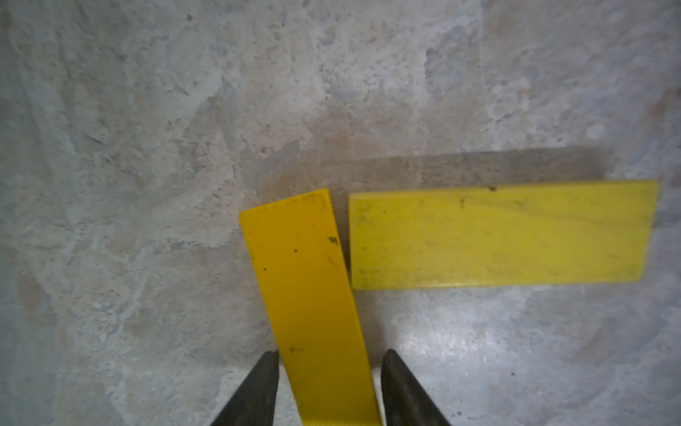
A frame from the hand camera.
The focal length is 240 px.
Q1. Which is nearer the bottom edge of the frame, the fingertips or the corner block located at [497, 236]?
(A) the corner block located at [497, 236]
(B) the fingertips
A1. B

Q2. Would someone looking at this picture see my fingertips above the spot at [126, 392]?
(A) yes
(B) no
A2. A

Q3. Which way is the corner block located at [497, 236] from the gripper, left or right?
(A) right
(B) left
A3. A

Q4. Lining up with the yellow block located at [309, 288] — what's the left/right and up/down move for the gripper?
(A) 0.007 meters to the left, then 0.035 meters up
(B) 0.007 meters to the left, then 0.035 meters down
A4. A

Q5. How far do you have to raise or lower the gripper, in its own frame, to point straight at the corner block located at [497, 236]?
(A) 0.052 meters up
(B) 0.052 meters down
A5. A

